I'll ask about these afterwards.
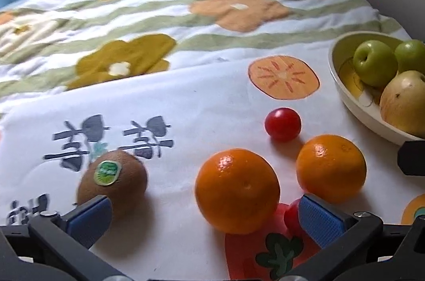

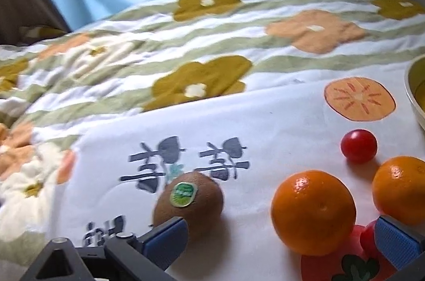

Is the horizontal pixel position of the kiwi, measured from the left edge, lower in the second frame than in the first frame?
No.
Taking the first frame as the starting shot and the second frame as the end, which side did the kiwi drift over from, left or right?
Left.
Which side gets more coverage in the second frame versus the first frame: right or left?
Left.
